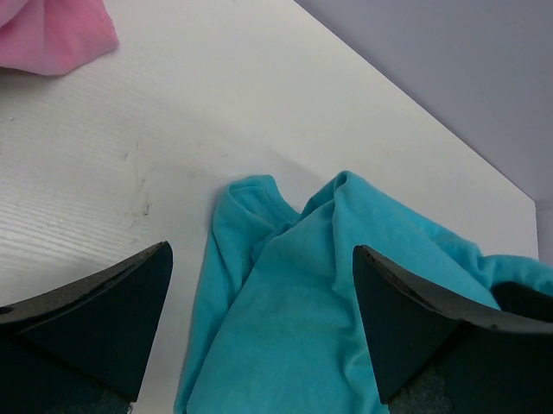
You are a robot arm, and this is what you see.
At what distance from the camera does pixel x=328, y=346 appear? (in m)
About 0.219 m.

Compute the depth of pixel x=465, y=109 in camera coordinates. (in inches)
Maybe 20.1 in.

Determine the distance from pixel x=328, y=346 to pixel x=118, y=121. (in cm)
About 21.7 cm apart.

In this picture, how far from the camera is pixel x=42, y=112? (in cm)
22.1 cm.

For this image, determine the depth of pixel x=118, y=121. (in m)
0.249 m or so.

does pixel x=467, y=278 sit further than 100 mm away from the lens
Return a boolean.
True

